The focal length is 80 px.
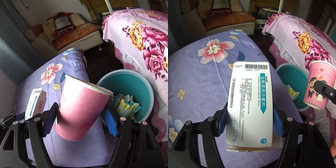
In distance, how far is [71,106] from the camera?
0.278ft

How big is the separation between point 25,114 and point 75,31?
1.130 m

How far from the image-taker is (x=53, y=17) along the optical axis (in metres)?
0.963

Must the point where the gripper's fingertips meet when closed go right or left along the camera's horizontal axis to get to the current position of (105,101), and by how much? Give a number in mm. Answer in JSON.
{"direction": "right", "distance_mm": 31}

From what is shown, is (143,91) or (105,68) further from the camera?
(105,68)

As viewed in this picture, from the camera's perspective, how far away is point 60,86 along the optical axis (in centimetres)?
31.4

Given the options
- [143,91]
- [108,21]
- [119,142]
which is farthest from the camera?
[108,21]

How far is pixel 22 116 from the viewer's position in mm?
163

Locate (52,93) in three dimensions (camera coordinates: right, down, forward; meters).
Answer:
(-0.131, 0.041, 0.313)

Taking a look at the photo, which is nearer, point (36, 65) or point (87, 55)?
point (36, 65)

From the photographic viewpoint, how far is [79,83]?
80 millimetres

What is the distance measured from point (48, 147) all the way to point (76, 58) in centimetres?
41.2

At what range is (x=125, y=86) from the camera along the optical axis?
35.7cm

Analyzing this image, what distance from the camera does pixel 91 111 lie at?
0.280ft

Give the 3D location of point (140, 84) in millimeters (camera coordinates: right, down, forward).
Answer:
(236, 2, 269)

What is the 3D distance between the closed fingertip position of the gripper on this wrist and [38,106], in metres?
0.111

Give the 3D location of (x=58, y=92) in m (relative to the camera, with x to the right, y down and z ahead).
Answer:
(-0.101, 0.036, 0.301)

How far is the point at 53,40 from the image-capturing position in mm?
1083

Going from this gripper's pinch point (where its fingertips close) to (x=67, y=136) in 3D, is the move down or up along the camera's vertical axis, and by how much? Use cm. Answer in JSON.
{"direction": "down", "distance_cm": 3.7}

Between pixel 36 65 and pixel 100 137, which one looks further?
pixel 36 65

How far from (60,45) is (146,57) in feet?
3.133

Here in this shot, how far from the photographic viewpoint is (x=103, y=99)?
0.087 m

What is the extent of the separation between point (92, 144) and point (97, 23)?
1621mm

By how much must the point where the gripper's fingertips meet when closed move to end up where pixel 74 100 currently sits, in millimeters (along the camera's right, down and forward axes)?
(-5, -18, -46)

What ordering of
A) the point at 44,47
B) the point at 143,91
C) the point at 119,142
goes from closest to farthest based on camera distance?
the point at 119,142
the point at 143,91
the point at 44,47
